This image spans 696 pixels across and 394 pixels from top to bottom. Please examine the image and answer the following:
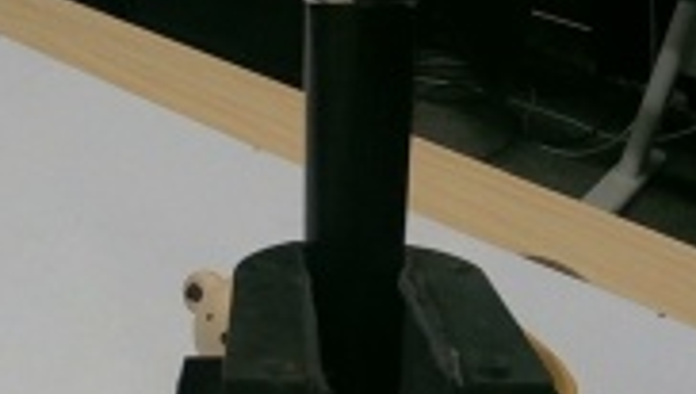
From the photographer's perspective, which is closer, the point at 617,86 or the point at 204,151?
the point at 204,151

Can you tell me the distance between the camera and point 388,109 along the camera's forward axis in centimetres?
7.7

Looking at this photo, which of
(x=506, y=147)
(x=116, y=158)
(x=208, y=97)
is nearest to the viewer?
(x=116, y=158)

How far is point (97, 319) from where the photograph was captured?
298mm

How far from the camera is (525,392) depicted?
6.8cm

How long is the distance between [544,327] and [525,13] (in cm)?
174.9

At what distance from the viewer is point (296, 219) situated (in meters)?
0.367

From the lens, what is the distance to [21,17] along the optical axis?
0.564 metres

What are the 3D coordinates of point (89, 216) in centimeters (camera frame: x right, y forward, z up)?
(-11.2, 35.2, -0.8)

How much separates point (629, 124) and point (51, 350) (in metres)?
1.821

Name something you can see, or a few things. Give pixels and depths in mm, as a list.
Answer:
- black brush (357,154): 78 mm

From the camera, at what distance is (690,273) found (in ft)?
1.319

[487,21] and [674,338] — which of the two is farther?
[487,21]

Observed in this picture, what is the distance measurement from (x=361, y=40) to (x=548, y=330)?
10.46 inches

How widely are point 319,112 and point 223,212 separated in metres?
0.292

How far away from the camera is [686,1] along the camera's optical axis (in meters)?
1.464

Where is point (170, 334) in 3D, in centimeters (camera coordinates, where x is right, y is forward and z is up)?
(-6.5, 29.6, -5.0)

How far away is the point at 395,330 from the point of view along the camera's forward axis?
8.8 cm
